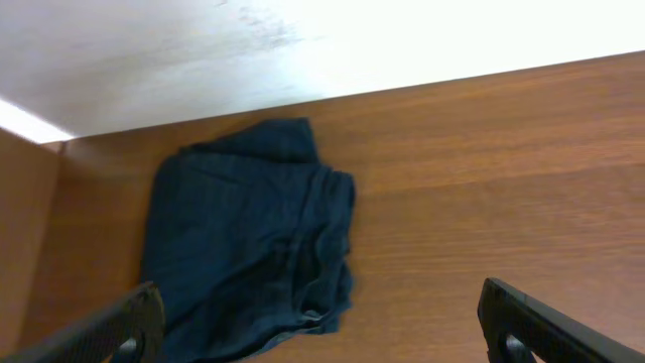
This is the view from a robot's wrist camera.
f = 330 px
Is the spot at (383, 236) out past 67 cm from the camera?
no
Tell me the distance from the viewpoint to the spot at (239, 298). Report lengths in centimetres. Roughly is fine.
36
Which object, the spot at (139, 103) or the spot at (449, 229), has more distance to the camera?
spot at (139, 103)
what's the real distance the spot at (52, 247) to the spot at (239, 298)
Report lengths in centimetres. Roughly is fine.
32
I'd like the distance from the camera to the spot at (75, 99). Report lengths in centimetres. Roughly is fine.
44
